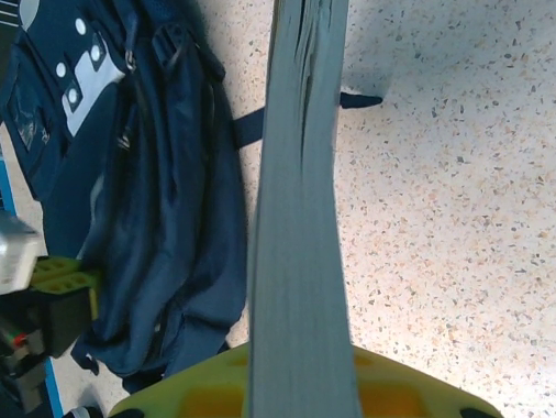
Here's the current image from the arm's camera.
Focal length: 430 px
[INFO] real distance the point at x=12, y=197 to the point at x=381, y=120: 72.0 centimetres
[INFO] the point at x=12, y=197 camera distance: 76.0 centimetres
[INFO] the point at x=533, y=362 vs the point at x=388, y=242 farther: The point at x=388, y=242
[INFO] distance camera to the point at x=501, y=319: 23.2 centimetres
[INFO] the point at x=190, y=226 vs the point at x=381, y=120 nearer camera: The point at x=381, y=120
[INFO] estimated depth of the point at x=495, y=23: 22.1 centimetres
